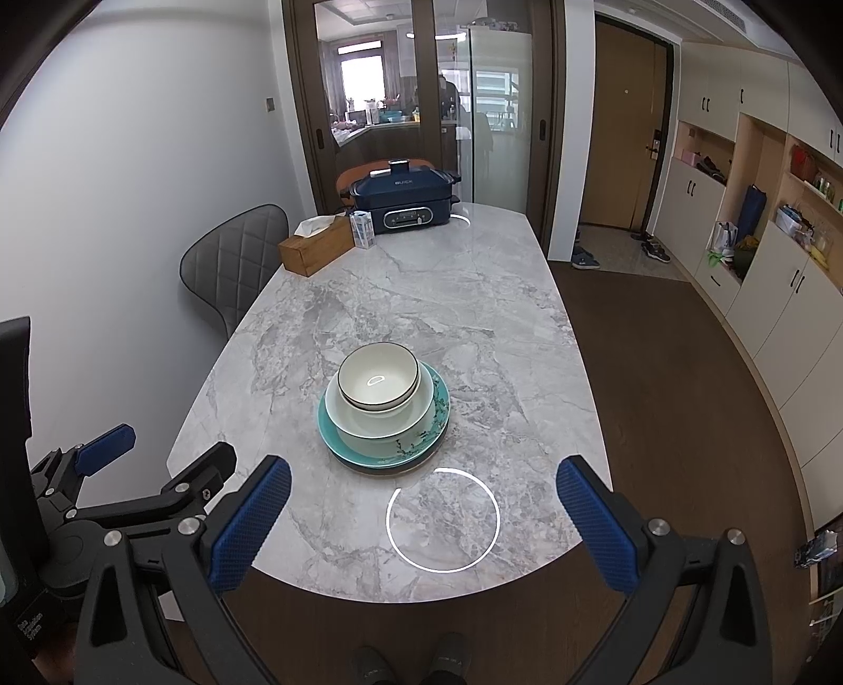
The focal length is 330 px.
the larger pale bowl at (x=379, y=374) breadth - 4.6 in
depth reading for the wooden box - 31.3 in
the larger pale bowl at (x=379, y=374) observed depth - 18.2 in
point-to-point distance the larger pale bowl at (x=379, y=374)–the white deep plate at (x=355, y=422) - 3.0 in
